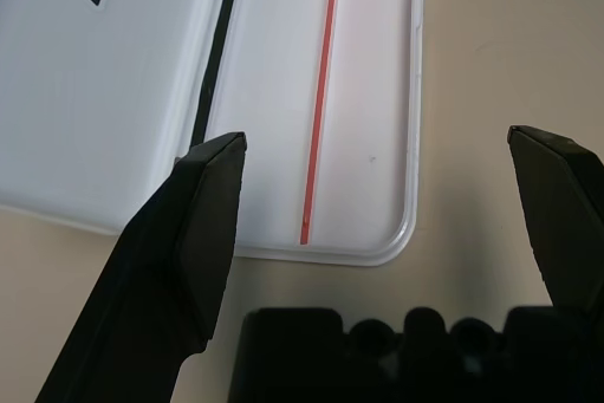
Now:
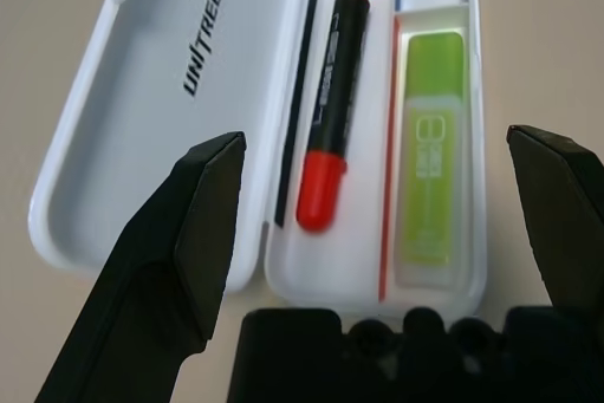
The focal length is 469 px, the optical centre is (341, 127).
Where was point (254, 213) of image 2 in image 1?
[166, 147]
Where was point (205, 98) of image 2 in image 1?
[112, 11]
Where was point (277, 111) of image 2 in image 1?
[199, 39]
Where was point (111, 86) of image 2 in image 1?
out of view
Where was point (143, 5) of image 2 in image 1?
out of view
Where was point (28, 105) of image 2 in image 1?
out of view
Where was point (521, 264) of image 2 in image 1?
[451, 207]
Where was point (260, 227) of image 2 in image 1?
[174, 162]
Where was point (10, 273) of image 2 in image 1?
out of view
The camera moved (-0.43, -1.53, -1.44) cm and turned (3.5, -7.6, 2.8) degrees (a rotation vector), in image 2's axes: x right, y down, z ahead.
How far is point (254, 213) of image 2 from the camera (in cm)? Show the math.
Match in image 1: (166, 147)
Lens distortion: small
With the camera's turn undone = (166, 147) rotated by (-3.5, 7.6, -2.8) degrees = (235, 181)
Disparity in y = 181 - 213 = -32 px
Pixels from centre = 181 - 127 = 54 px
Depth = (focal length · move down - pixels from centre · move ahead) / disparity = (469 · (-1.53) - 54 · (-1.44)) / (-32) = (-717.57 - (-77.76)) / (-32) = -639.81 / (-32) = 20.0 cm
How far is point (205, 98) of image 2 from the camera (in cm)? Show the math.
Match in image 1: (112, 11)
Lens distortion: small
With the camera's turn undone = (112, 11) rotated by (-3.5, 7.6, -2.8) degrees = (183, 55)
Disparity in y = 55 - 98 = -43 px
Pixels from centre = 55 - 127 = -72 px
Depth = (focal length · move down - pixels from centre · move ahead) / disparity = (469 · (-1.53) - (-72) · (-1.44)) / (-43) = (-717.57 - 103.68) / (-43) = -821.25 / (-43) = 19.1 cm
